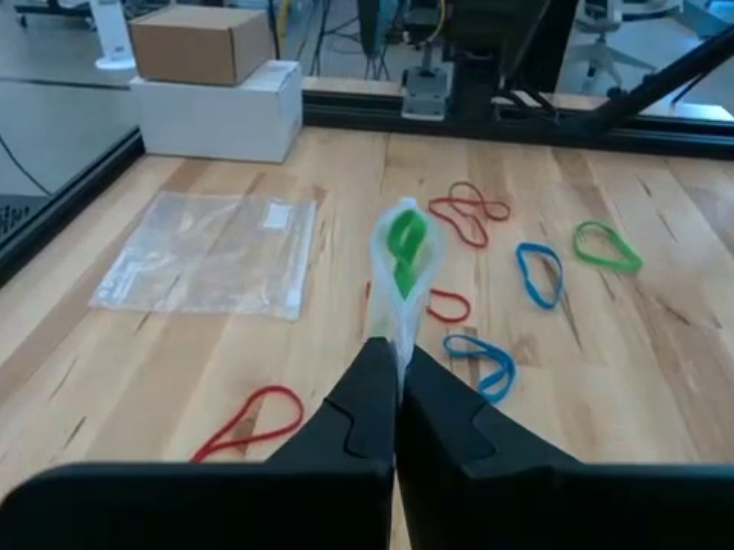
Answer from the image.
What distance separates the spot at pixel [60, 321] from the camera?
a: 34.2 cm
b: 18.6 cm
a
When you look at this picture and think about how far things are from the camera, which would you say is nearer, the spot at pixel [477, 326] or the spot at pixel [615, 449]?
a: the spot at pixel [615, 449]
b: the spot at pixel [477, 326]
a
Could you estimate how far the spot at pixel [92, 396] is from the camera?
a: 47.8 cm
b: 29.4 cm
b
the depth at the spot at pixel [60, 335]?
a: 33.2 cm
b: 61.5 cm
a
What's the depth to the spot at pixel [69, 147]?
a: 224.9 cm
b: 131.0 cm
a
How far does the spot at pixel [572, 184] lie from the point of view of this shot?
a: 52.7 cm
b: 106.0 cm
a
